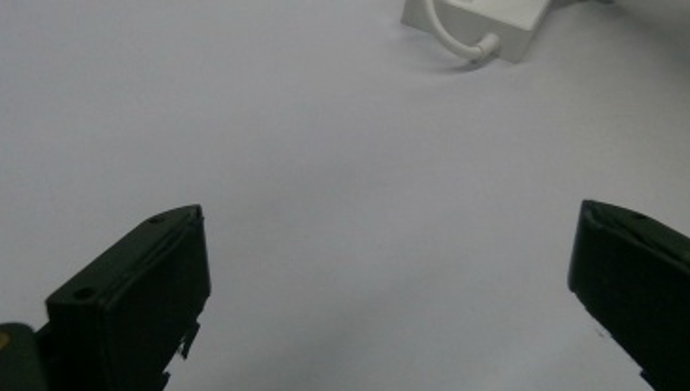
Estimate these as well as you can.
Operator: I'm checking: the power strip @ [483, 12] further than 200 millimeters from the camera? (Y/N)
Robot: Y
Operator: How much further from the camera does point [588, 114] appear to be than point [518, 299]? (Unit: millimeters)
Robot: 80 millimeters
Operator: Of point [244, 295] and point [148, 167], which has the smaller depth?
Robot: point [244, 295]
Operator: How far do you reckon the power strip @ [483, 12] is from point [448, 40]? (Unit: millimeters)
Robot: 35 millimeters
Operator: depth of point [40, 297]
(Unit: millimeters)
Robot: 143 millimeters
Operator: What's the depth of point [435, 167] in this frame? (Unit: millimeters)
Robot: 200 millimeters
